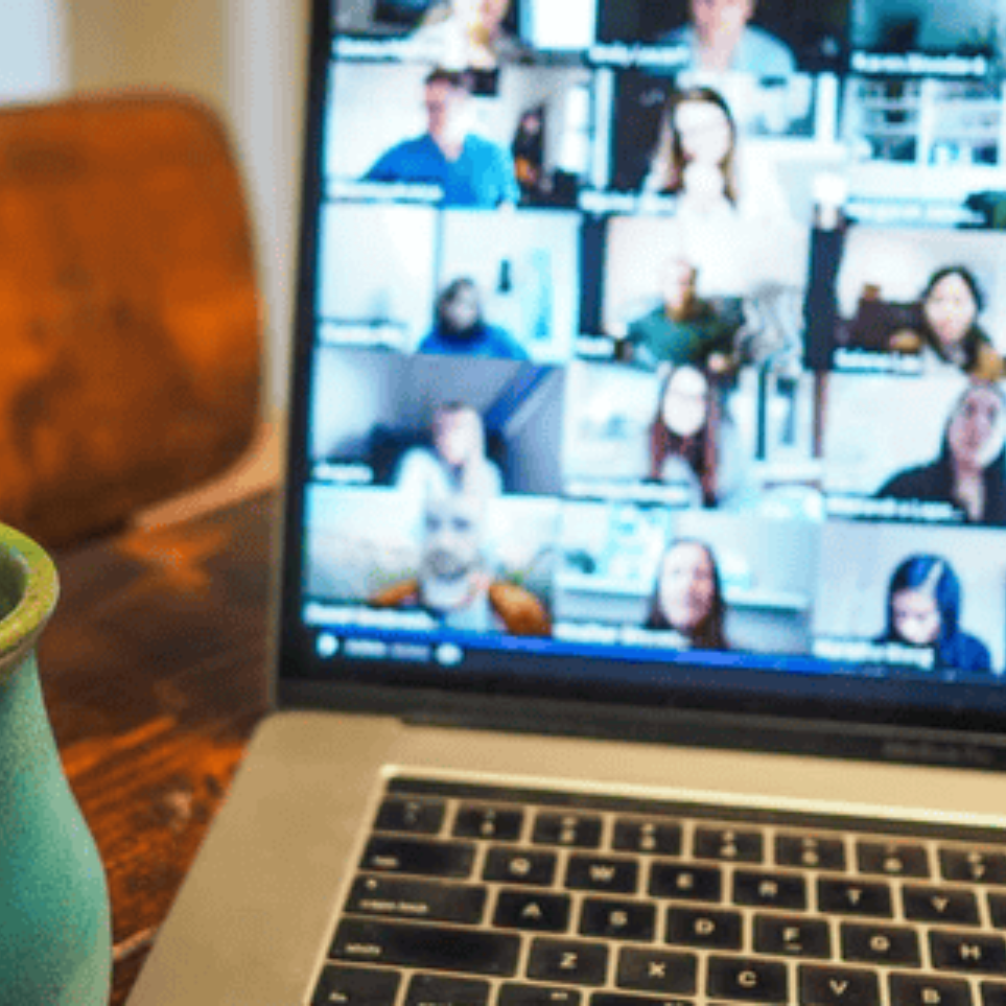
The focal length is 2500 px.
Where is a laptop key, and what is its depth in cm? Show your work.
Position in the image: (424, 948)
Edges: (333, 941), (521, 954)
Apparent size = sqrt((521 - 333)^2 + (954 - 941)^2) = 188 px
Real size ≈ 4.2 cm
Depth = focal length * real size / apparent size = 2500 * 4.2 / 188 = 55.9 cm
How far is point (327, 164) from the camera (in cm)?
63.3
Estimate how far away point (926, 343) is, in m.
0.617
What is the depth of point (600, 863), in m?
0.586
